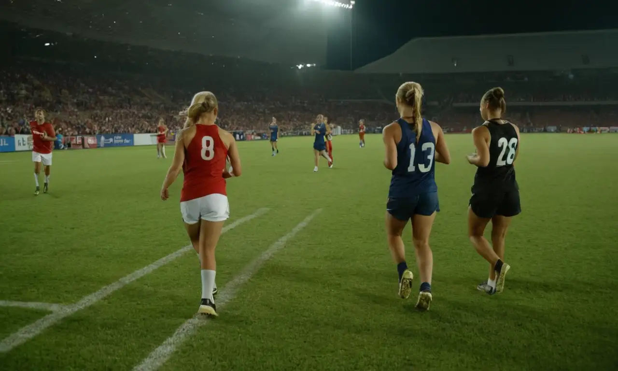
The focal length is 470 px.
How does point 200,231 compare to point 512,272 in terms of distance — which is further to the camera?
point 512,272

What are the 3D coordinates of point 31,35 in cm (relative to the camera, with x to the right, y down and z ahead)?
(-2488, -1345, 4175)

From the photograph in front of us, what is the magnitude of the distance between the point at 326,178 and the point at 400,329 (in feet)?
35.6

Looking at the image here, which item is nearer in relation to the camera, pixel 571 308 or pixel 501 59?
pixel 571 308

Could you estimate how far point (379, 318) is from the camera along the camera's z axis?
4168mm

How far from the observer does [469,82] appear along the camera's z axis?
256 feet

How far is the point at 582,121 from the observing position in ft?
227

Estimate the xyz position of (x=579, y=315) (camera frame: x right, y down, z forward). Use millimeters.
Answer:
(2448, 1173, 4211)

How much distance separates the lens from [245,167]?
18406 millimetres

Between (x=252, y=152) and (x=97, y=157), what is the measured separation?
8.44m

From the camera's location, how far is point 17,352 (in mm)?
3537

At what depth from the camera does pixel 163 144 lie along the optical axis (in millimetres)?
24156

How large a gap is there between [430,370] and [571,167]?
55.1 ft

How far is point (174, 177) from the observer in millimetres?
4230

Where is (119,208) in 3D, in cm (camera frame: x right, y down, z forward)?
(-405, 49, 991)

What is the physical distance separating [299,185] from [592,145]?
2561cm

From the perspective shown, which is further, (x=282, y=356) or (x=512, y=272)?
(x=512, y=272)

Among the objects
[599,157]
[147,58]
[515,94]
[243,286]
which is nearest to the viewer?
[243,286]

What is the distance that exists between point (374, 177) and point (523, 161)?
8889 mm

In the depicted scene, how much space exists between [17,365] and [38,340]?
38cm

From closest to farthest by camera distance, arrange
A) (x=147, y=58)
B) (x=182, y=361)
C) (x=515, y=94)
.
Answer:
(x=182, y=361) < (x=147, y=58) < (x=515, y=94)

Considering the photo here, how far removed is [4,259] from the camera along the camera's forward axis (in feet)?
20.1

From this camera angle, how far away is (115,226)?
8109mm
